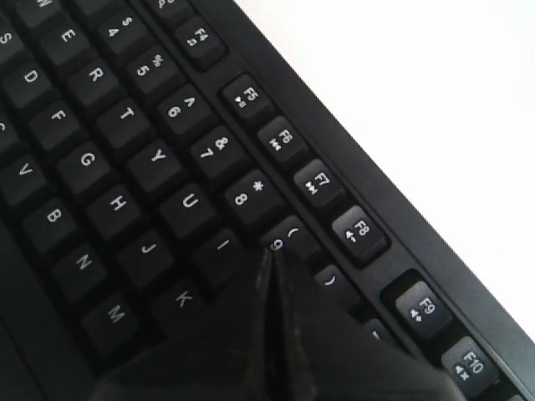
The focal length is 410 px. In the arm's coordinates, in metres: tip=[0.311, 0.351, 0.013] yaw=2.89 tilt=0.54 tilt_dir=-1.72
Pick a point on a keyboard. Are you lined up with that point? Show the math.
Keyboard: at (168, 149)
Where the gripper would land: (272, 298)
Error right in the image ≈ -0.035 m
Error up in the image ≈ 0.047 m
Image right, in the arm's axes = (cos(yaw), sin(yaw)) = (cos(2.89), sin(2.89)) = (-0.969, 0.249)
Image up, in the arm's axes = (-sin(yaw), cos(yaw)) = (-0.249, -0.969)
Move = error right × image right + error up × image up = -0.035 × (-0.969, 0.249) + 0.047 × (-0.249, -0.969) = (0.022, -0.054) m
Goal = tip + move = (0.311, 0.351) + (0.022, -0.054) = (0.333, 0.297) m
Distance to move = √(0.022² + (-0.054)²) = 0.058 m
Lined up (within 0.02 m)? 0.058 ≥ 0.02, so no
